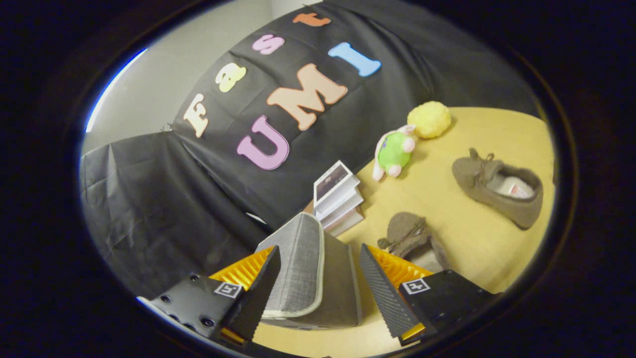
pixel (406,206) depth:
38.2 cm
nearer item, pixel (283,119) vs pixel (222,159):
pixel (283,119)
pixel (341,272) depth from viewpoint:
27.8 cm
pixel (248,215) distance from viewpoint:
103.2 cm
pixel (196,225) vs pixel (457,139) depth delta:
31.3 cm
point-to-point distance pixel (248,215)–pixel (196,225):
40.2 cm
